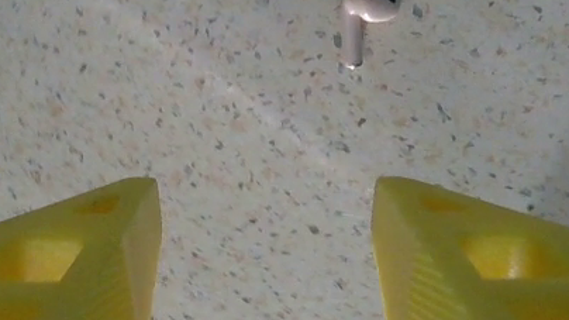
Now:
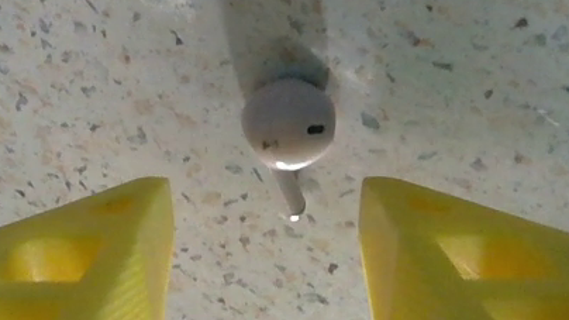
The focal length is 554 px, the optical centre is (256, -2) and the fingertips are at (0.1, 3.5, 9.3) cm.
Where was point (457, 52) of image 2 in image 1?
out of view
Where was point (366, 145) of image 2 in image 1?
[410, 29]
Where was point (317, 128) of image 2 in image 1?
out of view
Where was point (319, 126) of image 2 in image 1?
out of view
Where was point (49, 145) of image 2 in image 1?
out of view
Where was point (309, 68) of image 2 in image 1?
out of view
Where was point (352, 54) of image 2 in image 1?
out of view
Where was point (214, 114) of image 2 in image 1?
out of view
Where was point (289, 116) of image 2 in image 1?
out of view
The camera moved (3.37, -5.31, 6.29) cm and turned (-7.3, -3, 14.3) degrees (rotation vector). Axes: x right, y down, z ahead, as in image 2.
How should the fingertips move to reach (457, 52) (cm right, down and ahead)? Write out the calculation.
Match in image 1: out of view, so can't triangulate
Estimated depth ≈ 9.1 cm
Right of the camera = (x − centre x) × depth ÷ focal length = (457 − 256) × 9.1 ÷ 554 = 3.3 cm
Down from the camera = (y − centre y) × depth ÷ focal length = (52 − (-2)) × 9.1 ÷ 554 = 0.9 cm
From the fingertips = (right, down, depth) − fingertips = (3.3, 0.9, 9.1) − (0.1, 3.5, 9.3) = (3.2, -2.6, -0.2) cm
If I closed now, would that point be between the fingertips? no
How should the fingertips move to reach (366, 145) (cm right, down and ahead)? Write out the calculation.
Match in image 1: (410, 29)
Lens distortion: small
With the camera's turn undone = (410, 29) rotated by (7.3, 3, -14.3) degrees = (437, -85)
Parallax in y = -85 − 145 = -230 px
Pixels from centre = -85 − (-2) = -83 px
Depth = (focal length × move down − pixels from centre × move ahead) ÷ parallax = (554 × (-5.31) − (-83) × 6.29) ÷ (-230) = (-2941.74 − (-522.07)) ÷ (-230) = -2419.67 ÷ (-230) = 10.5 cm
Right of the camera = (x − centre x) × depth ÷ focal length = (366 − 256) × 10.5 ÷ 554 = 2.1 cm
Down from the camera = (y − centre y) × depth ÷ focal length = (145 − (-2)) × 10.5 ÷ 554 = 2.8 cm
From the fingertips = (right, down, depth) − fingertips = (2.1, 2.8, 10.5) − (0.1, 3.5, 9.3) = (2.0, -0.7, 1.2) cm
If I closed now, would that point be between the fingertips? maybe
